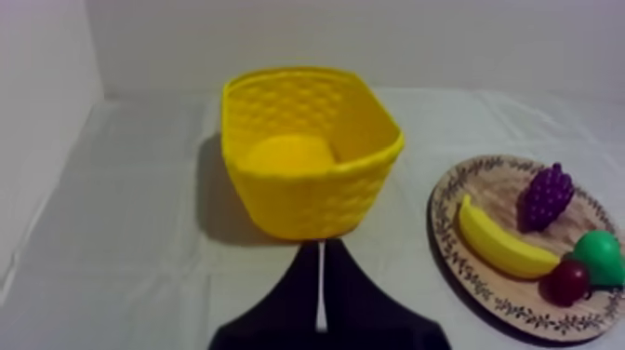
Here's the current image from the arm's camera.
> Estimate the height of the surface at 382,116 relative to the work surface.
4.0 in
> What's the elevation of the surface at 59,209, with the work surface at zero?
0.0 in
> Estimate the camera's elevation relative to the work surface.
12.7 in
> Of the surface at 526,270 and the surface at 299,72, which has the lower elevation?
the surface at 526,270
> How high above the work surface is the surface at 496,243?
1.4 in
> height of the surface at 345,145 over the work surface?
0.6 in
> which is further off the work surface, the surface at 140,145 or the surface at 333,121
the surface at 333,121
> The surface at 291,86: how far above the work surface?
3.2 in
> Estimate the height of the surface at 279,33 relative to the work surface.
4.3 in
